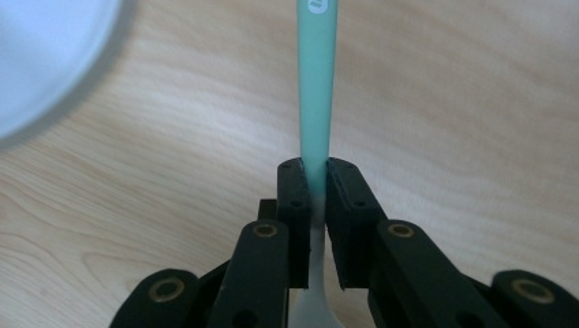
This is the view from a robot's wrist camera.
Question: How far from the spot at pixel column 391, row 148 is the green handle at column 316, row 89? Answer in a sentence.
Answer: The direct distance between the green handle at column 316, row 89 and the spot at pixel column 391, row 148 works out to 3.9 in.

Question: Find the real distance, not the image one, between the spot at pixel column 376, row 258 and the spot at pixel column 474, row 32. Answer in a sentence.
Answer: The distance of the spot at pixel column 376, row 258 from the spot at pixel column 474, row 32 is about 6.8 in.

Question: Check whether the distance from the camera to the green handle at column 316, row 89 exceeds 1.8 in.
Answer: yes

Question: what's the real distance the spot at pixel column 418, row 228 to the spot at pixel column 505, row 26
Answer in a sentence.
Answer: Going straight from the spot at pixel column 418, row 228 to the spot at pixel column 505, row 26 covers 7.0 in.

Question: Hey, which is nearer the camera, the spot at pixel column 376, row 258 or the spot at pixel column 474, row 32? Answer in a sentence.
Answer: Comparing the spot at pixel column 376, row 258 and the spot at pixel column 474, row 32, the smaller distance from the camera belongs to the spot at pixel column 376, row 258.

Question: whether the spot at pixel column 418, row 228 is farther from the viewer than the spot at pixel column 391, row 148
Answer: no

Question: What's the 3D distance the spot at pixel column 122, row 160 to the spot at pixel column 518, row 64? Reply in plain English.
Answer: Straight-line distance, the spot at pixel column 122, row 160 to the spot at pixel column 518, row 64: 9.5 in.

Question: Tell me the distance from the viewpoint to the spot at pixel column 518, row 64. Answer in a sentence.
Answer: Measured from the camera, the spot at pixel column 518, row 64 is 6.8 in away.

